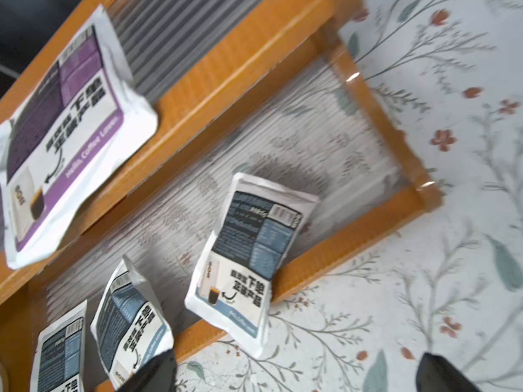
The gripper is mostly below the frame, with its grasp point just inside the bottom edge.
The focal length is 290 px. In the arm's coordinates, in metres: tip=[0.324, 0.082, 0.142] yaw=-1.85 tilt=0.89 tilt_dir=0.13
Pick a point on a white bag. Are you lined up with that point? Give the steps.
White bag: at (265, 213)
Spot straight below the gripper: (384, 339)
Gap right in the image ≈ -0.083 m
Gap up in the image ≈ 0.090 m
Image right, in the arm's axes = (cos(yaw), sin(yaw)) = (cos(-1.85), sin(-1.85)) = (-0.276, -0.961)
Image up, in the arm's axes = (-sin(yaw), cos(yaw)) = (0.961, -0.276)
Move = gap right * image right + gap up * image up = -0.083 * (-0.276, -0.961) + 0.090 * (0.961, -0.276) = (0.109, 0.055) m
New position = tip + move = (0.324, 0.082) + (0.109, 0.055) = (0.433, 0.137) m
Length of the move = sqrt(0.109^2 + 0.055^2) = 0.122 m
Lined up (within 0.02 m)? 0.122 >= 0.02, so no
